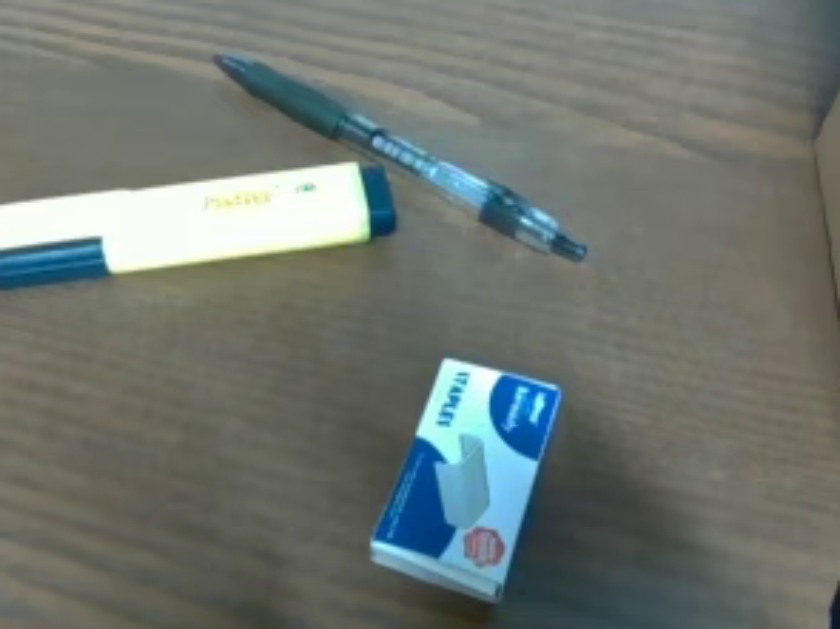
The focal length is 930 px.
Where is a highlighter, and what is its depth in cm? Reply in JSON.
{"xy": [243, 217], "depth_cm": 26.5}
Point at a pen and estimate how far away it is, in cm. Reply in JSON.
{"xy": [502, 209], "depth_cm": 27.9}
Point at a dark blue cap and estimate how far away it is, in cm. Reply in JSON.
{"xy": [55, 263], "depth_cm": 25.7}
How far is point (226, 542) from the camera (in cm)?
21.9
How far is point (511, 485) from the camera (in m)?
0.21
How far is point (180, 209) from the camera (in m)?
0.26
